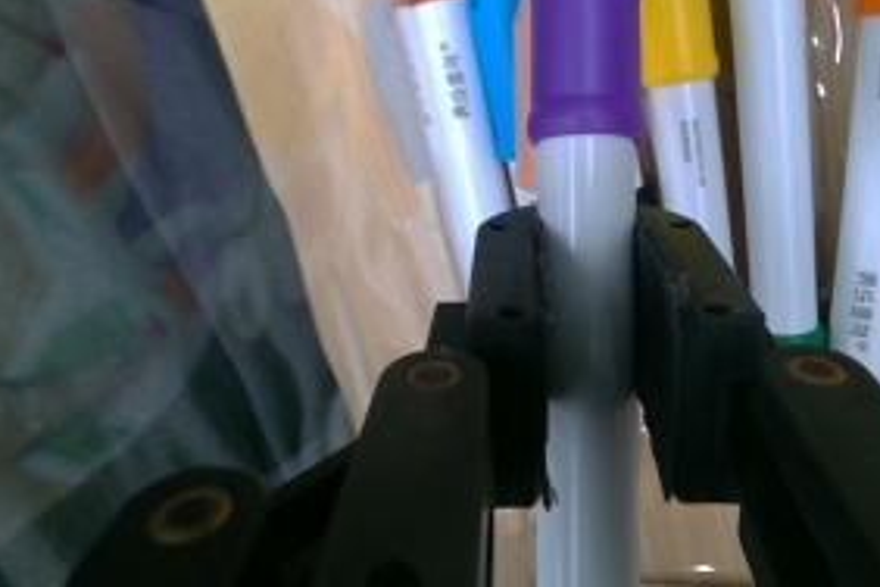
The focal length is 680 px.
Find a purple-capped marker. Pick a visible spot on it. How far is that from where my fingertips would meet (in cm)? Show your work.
Where the fingertips would meet: at (579, 252), depth ≈ 11.2 cm
Purple-capped marker: at (585, 123), depth ≈ 9.5 cm
Forward = object depth − fingertip depth = 9.5 − 11.2 = -1.7 cm
Right of the fingertips ≈ -0.1 cm
Down from the fingertips ≈ -1.9 cm
Straight-line distance = √(forward² + right² + down²) = √((-1.7)² + (-0.1)² + (-1.9)²) = 2.6 cm
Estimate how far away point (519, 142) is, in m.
0.157
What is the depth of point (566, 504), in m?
0.091
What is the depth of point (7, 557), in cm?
19.2
